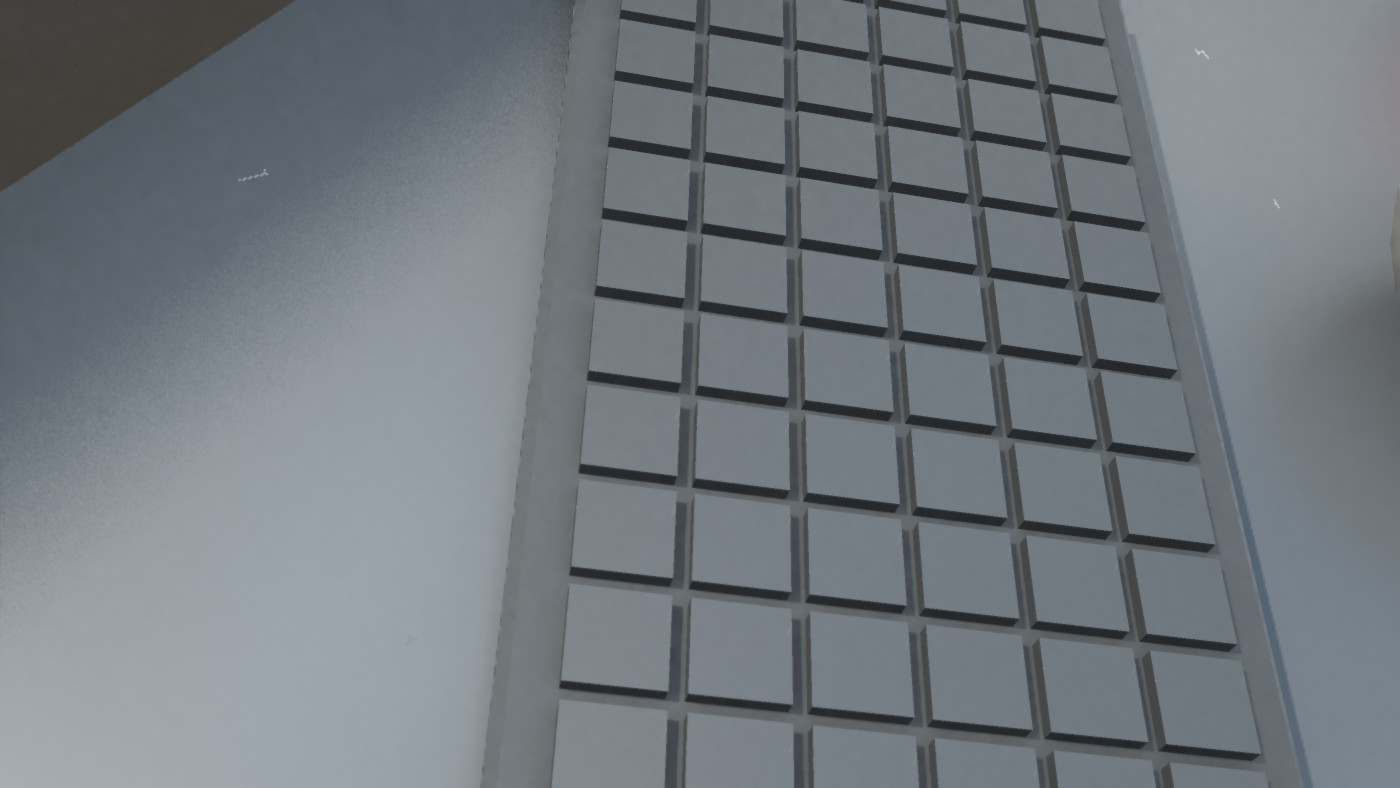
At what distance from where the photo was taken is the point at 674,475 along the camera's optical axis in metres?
0.233

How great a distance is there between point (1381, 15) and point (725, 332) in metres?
0.240

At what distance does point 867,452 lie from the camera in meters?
0.243

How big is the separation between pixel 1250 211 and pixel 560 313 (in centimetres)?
17.0

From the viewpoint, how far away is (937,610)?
22.8cm

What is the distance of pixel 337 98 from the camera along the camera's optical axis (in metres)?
0.291

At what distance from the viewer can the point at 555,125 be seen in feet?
0.979

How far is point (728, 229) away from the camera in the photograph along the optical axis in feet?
0.880

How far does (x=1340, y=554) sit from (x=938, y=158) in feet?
0.360

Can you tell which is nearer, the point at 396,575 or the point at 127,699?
the point at 127,699

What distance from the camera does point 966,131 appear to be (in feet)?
0.988

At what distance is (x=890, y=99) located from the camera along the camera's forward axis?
0.298 m

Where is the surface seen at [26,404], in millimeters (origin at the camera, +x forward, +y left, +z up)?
(236, 112, -2)

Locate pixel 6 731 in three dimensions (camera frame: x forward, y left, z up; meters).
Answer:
(0.205, 0.100, -0.049)

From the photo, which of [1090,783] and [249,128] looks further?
[249,128]

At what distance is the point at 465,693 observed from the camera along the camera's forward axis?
222 millimetres

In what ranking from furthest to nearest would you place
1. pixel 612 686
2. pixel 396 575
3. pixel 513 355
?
1. pixel 513 355
2. pixel 396 575
3. pixel 612 686

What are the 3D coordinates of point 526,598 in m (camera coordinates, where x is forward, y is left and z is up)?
(0.218, 0.027, -0.031)

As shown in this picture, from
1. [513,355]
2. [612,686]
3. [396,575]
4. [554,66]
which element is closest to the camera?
[612,686]

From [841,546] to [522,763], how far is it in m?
0.063

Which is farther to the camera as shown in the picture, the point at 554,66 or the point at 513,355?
the point at 554,66

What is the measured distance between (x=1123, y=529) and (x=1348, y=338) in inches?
3.84

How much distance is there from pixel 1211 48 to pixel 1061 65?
67mm
